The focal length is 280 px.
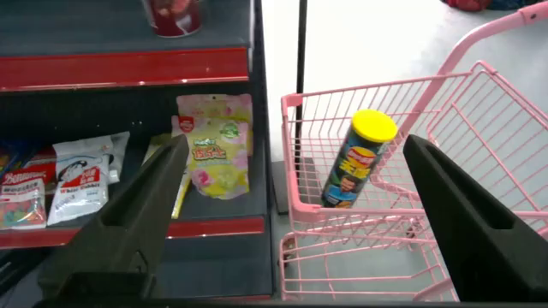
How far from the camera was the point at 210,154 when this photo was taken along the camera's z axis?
0.61 m

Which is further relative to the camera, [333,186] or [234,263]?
[234,263]

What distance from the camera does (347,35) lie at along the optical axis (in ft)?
7.80

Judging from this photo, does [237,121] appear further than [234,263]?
No

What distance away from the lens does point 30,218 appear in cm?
64.8

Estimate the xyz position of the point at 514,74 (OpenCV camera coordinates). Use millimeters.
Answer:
(1748, -591, 2010)

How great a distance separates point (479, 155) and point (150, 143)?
4.932 ft

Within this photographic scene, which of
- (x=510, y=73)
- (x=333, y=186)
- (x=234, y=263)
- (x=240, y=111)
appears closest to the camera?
(x=333, y=186)

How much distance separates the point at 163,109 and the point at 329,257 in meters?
0.78

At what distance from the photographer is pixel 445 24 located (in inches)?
98.18

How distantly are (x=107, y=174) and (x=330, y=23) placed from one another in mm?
2405

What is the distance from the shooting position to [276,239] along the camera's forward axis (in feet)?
3.51

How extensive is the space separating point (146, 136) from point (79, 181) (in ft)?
0.70

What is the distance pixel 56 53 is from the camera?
0.35 m

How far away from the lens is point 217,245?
39.56 inches

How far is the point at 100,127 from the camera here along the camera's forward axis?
31.19 inches

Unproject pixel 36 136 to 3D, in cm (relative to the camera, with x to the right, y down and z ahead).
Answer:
(-67.1, -5.5, 80.1)

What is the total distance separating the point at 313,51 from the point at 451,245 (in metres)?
2.29

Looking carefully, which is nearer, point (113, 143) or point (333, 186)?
point (333, 186)

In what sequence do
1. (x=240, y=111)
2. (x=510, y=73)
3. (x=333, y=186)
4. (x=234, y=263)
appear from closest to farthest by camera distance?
(x=333, y=186) → (x=240, y=111) → (x=234, y=263) → (x=510, y=73)

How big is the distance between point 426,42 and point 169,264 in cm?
250.4

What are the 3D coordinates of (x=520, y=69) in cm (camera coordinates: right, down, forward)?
(182.4, -63.3, 204.8)

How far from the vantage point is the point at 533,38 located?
94.05 inches
